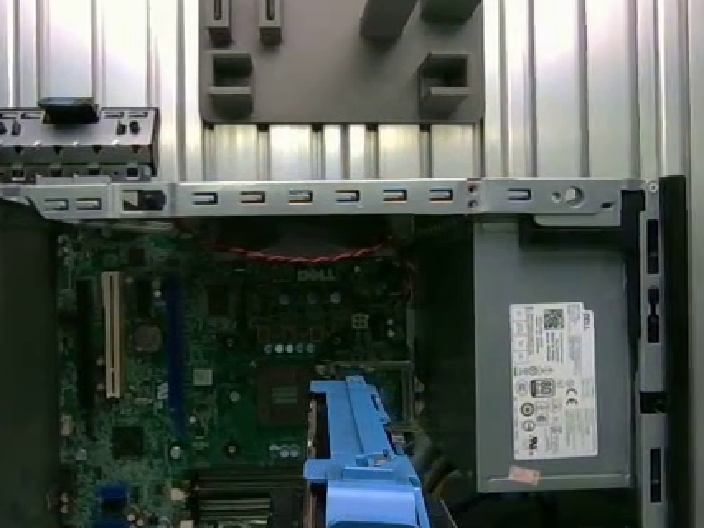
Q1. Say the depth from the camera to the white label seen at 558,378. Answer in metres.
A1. 0.329 meters

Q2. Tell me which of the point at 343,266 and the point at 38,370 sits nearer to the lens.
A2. the point at 38,370

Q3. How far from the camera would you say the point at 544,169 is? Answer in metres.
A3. 0.492 meters

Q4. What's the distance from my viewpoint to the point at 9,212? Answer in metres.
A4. 0.324 meters

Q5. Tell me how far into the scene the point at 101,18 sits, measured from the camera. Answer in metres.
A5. 0.461 meters

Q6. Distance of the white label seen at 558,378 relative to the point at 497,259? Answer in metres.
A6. 0.067 meters

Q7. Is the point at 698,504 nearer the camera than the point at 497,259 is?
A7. no

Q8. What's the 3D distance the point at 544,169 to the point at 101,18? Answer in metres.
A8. 0.342 meters

